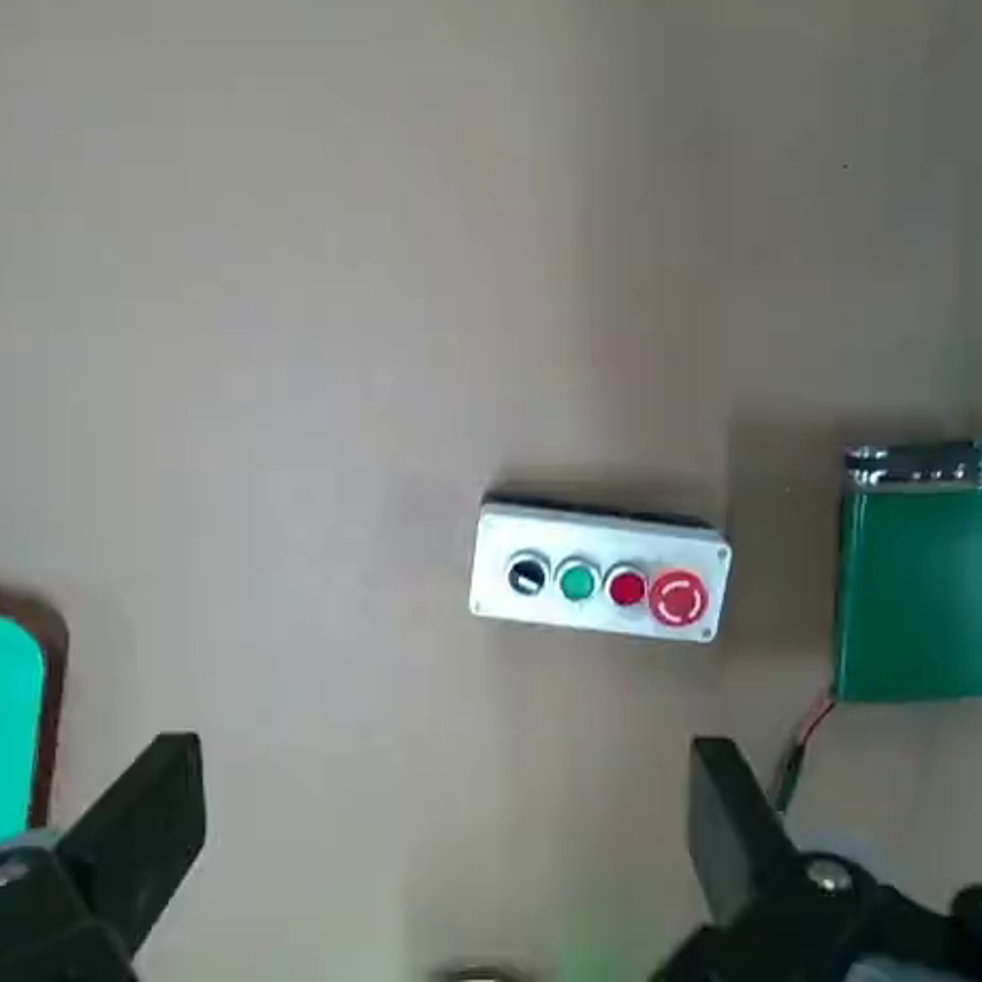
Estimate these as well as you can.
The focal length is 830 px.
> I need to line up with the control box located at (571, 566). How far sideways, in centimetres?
right 5
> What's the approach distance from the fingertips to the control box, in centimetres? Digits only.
39
